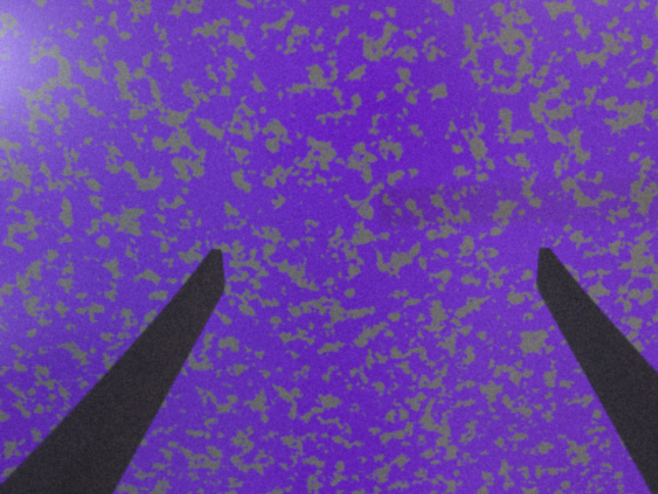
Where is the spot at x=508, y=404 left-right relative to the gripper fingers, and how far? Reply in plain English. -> Lining my fingers up with the spot at x=508, y=404 takes a sideways move of 4.0 centimeters right.
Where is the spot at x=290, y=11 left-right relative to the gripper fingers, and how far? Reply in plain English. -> Lining my fingers up with the spot at x=290, y=11 takes a sideways move of 2.3 centimeters left.
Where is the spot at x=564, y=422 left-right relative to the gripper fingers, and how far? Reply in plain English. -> Lining my fingers up with the spot at x=564, y=422 takes a sideways move of 5.8 centimeters right.
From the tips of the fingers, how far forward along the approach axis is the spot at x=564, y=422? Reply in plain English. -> The forward offset of the spot at x=564, y=422 from the gripper's fingertips along the gripper's pointing direction is 3.8 centimeters.
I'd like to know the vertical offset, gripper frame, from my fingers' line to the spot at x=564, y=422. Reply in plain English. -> To bring the jaws onto the spot at x=564, y=422 vertically in the wrist view, the gripper should travel 7.1 centimeters down.
